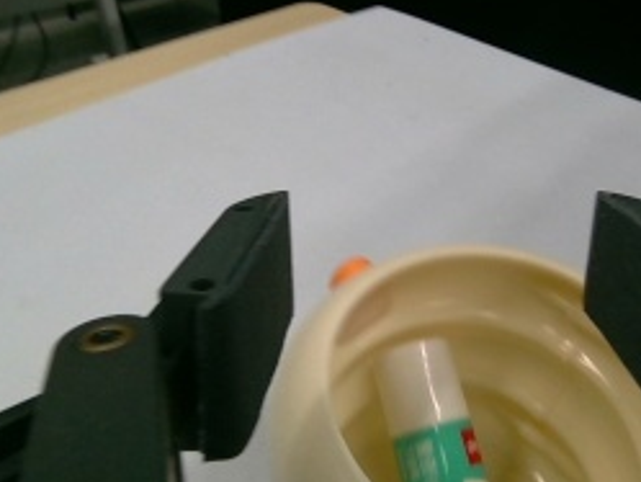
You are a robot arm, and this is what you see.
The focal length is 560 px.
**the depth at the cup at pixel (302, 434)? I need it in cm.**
11.9 cm.

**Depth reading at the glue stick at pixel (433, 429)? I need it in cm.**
14.8 cm.

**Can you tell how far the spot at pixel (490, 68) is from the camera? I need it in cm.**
46.3 cm.

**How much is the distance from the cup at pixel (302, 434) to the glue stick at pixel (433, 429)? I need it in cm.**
4.5 cm.

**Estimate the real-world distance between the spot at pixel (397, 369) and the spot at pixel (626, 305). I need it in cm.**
8.1 cm.

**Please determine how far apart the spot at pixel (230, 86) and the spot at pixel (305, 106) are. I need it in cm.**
6.3 cm.

